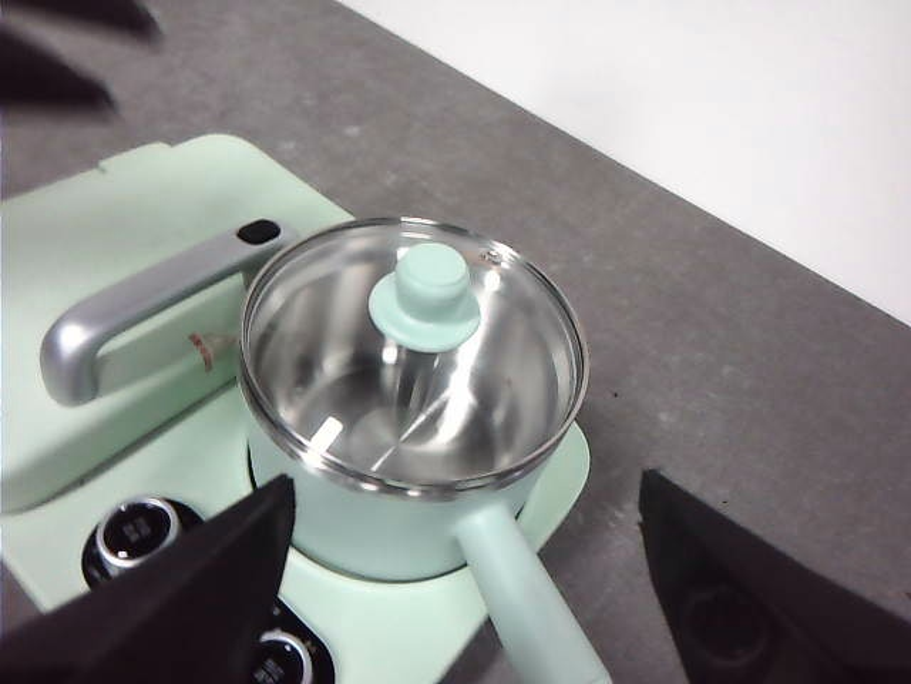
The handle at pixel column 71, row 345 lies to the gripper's left.
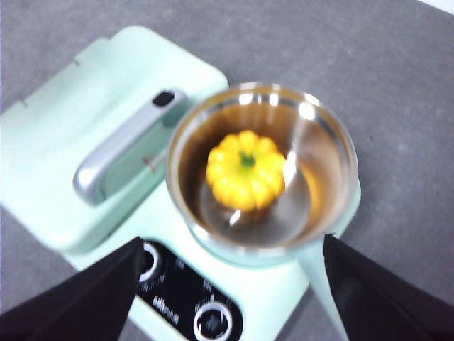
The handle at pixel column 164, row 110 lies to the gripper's left.
